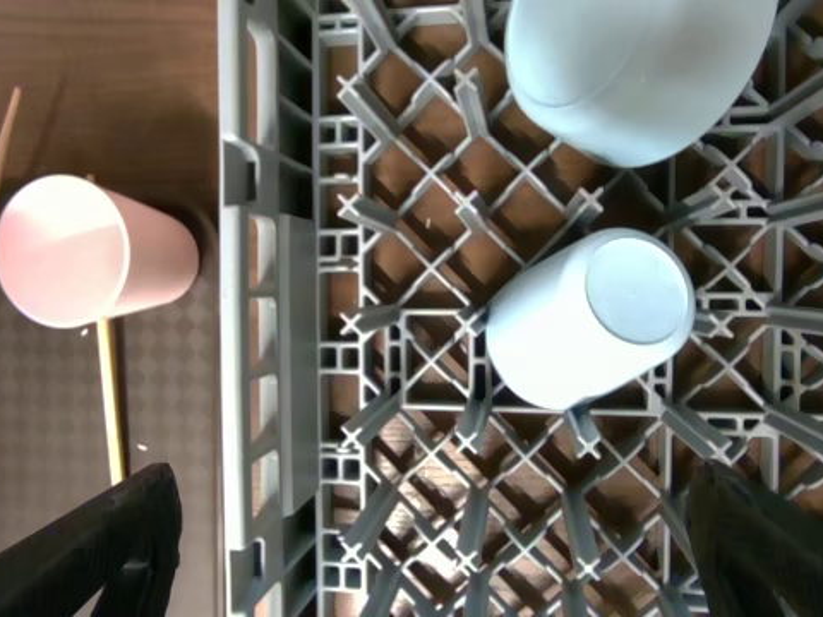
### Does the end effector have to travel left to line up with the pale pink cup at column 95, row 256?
Yes

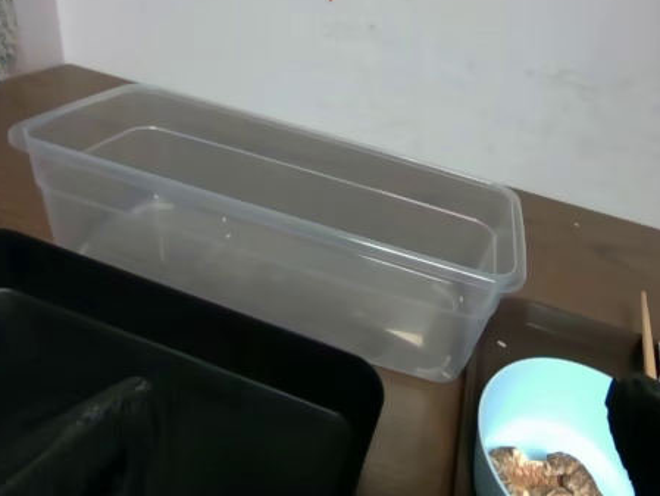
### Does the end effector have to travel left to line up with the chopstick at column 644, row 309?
No

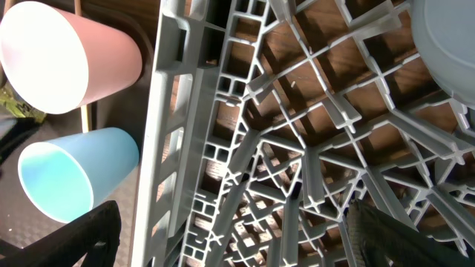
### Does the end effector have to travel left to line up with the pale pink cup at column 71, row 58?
Yes

